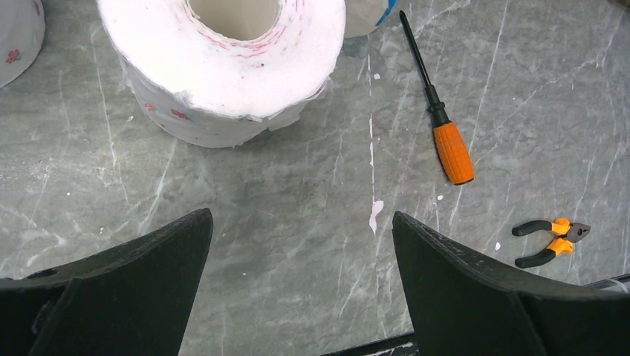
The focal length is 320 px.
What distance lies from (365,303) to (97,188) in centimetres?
24.0

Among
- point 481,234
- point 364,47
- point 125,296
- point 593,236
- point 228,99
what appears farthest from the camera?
point 593,236

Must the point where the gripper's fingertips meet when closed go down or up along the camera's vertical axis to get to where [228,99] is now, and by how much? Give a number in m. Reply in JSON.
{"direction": "up", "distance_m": 0.053}

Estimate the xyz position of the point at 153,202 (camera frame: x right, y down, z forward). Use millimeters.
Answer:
(-116, 17, 231)

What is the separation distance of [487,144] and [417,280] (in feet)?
1.032

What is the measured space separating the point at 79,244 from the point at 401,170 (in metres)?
0.272

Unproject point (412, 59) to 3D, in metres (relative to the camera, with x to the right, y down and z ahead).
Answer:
(0.102, -0.124, 0.330)

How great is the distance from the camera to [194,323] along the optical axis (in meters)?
0.240

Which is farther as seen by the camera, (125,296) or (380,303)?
(380,303)

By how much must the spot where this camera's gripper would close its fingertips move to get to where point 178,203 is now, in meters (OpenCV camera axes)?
(-0.095, 0.000, 0.088)

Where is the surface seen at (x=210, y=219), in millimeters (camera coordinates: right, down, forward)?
(-49, 19, 152)

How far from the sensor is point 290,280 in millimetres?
272

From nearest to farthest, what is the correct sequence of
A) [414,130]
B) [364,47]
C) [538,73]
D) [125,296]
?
[125,296] < [364,47] < [414,130] < [538,73]

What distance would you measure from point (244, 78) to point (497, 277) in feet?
0.401

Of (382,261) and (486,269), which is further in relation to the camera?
(382,261)

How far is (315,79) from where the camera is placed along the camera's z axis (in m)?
0.157

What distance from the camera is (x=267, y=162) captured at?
266mm

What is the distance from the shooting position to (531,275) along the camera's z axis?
8.1 centimetres

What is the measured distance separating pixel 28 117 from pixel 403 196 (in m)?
0.302

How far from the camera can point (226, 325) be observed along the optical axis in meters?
0.250

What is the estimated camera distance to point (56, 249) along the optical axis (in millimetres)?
207

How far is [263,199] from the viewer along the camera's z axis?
0.264 meters

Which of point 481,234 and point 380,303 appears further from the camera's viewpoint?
point 481,234

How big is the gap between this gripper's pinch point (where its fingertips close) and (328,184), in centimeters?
14.1

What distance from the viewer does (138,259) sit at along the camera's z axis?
0.287 feet

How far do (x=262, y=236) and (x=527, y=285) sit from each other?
0.216 m

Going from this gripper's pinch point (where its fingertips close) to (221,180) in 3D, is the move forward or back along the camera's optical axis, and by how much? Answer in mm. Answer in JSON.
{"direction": "forward", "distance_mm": 101}
